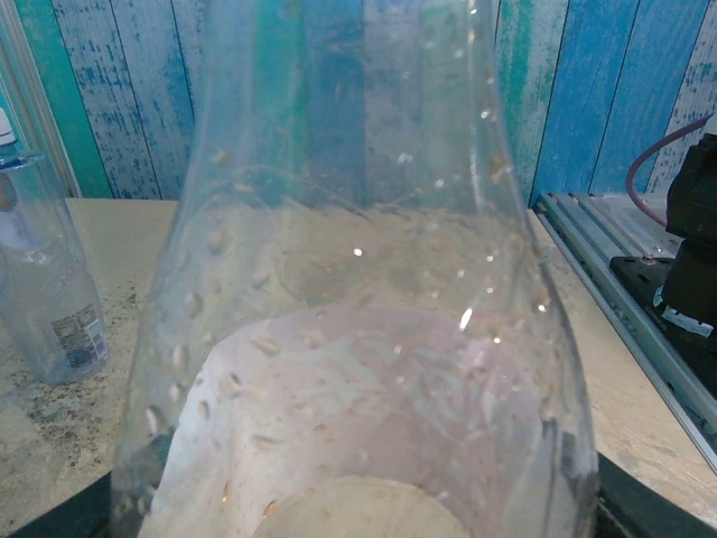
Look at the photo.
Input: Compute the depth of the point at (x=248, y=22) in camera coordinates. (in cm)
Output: around 52.0 centimeters
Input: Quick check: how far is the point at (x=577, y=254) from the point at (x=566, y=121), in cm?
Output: around 20.7 centimeters
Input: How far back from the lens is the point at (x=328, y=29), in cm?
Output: around 51.5 centimeters
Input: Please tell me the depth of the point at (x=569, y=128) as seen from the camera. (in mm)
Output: around 586 millimeters
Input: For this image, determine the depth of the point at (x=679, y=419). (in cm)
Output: around 28.6 centimeters
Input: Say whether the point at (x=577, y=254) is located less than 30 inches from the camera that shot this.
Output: yes
